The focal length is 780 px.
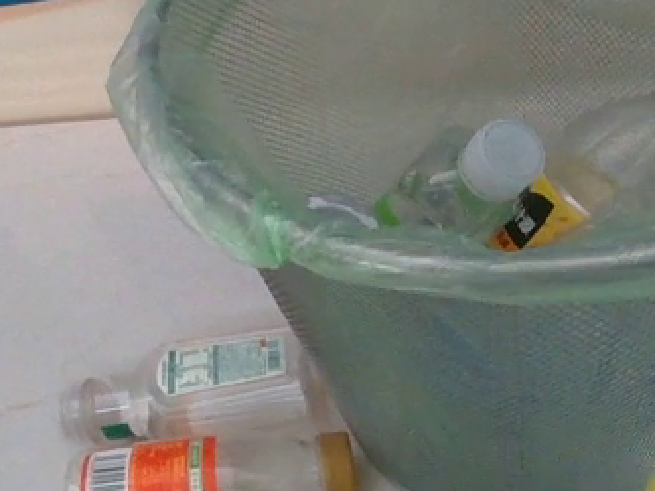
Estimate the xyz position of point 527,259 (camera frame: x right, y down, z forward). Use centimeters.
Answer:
(4.7, 0.3, 19.1)

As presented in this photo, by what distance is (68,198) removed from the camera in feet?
2.09

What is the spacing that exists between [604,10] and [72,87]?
1.505 feet

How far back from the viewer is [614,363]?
0.25 m

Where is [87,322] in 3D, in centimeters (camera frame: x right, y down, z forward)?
(-17.6, 5.6, 55.6)

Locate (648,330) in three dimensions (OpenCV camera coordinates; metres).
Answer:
(0.090, 0.024, 0.229)

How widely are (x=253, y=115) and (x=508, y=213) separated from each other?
0.13 metres

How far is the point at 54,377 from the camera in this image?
533mm

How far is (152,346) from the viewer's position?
53.4 cm

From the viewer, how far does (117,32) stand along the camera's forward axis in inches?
24.18

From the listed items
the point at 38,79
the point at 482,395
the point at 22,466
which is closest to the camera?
the point at 482,395

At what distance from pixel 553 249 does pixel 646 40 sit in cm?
24.5

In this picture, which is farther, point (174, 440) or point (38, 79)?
point (38, 79)

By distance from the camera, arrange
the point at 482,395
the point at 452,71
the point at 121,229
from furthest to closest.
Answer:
the point at 121,229 → the point at 452,71 → the point at 482,395

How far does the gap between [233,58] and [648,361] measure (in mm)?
196

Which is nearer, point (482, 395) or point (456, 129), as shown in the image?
point (482, 395)

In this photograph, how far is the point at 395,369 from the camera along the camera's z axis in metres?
0.29

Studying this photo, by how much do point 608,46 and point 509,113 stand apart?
66mm

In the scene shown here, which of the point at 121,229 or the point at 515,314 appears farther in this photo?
the point at 121,229

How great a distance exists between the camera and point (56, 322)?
0.56m

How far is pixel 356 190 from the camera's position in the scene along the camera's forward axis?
0.46 m

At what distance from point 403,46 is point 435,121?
60 millimetres

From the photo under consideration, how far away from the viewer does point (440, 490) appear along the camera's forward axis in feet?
1.30
